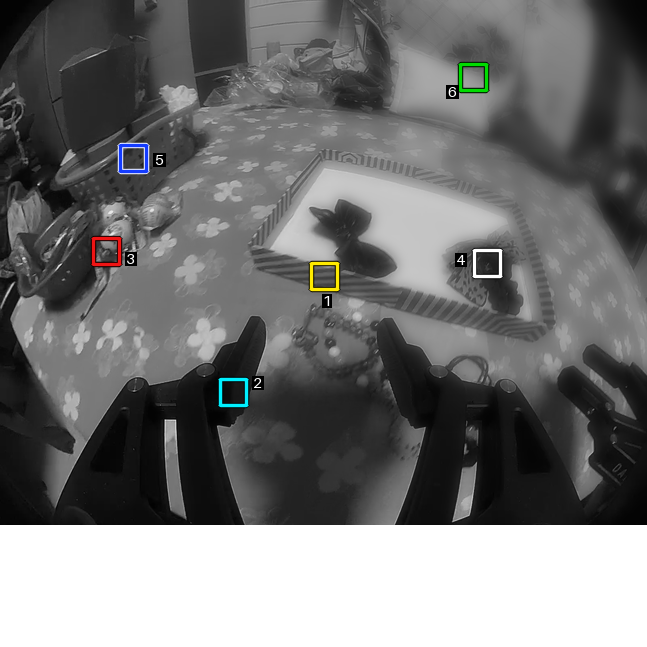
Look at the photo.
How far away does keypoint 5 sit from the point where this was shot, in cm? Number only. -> 29.0
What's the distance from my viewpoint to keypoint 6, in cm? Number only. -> 68.2
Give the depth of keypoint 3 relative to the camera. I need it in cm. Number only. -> 24.2
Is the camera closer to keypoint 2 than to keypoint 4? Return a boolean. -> True
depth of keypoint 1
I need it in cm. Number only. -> 22.2
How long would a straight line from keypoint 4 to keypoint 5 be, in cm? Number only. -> 51.6
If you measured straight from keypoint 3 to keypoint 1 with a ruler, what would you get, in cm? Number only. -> 28.9
